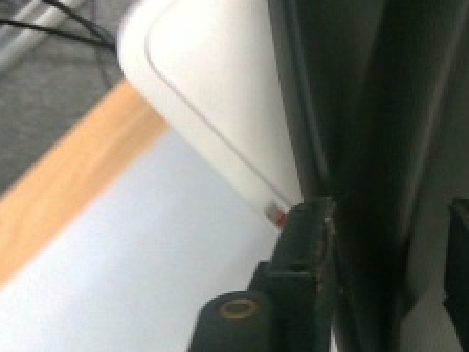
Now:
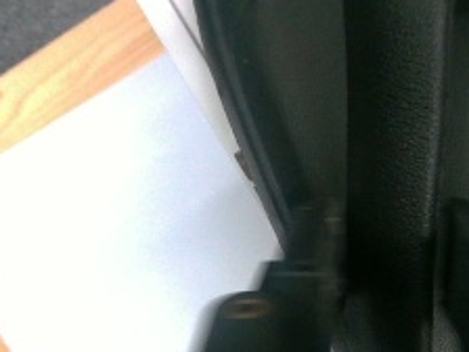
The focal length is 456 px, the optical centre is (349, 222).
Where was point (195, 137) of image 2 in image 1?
[197, 217]
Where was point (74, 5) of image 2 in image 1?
[41, 126]
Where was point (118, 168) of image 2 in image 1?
[127, 265]
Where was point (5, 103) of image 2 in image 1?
[3, 229]
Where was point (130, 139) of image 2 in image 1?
[134, 234]
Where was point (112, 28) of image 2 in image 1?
[95, 135]
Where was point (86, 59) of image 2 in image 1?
[76, 169]
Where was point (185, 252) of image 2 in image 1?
hidden
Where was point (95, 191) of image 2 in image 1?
[109, 293]
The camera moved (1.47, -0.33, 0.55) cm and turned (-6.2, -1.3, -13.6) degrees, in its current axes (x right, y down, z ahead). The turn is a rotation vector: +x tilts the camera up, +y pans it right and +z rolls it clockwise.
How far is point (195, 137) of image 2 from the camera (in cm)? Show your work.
Match in image 1: (197, 217)
Lens distortion: small
With the camera's turn undone = (197, 217) rotated by (6.2, 1.3, 13.6) degrees = (218, 133)
Parallax in x = 218 - 195 = 23 px
Pixels from centre = 218 - 349 = -131 px
Depth = (focal length * move right - pixels from centre * move ahead) / parallax = (456 * 1.47 - (-131) * 0.55) / 23 = (670.32 - (-72.05)) / 23 = 742.37 / 23 = 32.3 cm
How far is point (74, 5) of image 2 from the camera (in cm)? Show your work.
Match in image 1: (41, 126)
Lens distortion: small
With the camera's turn undone = (41, 126) rotated by (6.2, 1.3, 13.6) degrees = (82, 4)
Parallax in x = 82 - 74 = 8 px, too small to triangulate
Depth by eye ≈ 95.8 cm
